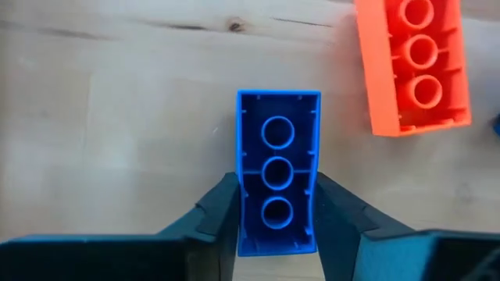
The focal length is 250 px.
With the origin at the orange block @ x=410, y=28 and x increasing to the right in the image, is the blue block @ x=276, y=112's x coordinate negative or positive?
Negative

If the robot collected items in top-down order as shown in the photo, which of the blue block @ x=276, y=112 or the orange block @ x=410, y=28 would be collected earlier?
The orange block

If pixel rows were numbered from the bottom of the photo upward, which of the orange block @ x=410, y=28 or the blue block @ x=276, y=112 would sit on a higher-numbered row?
The orange block

To avoid crossing, the arm entering from the image's right edge should take which object, the orange block @ x=410, y=28 or the blue block @ x=276, y=112?
The orange block

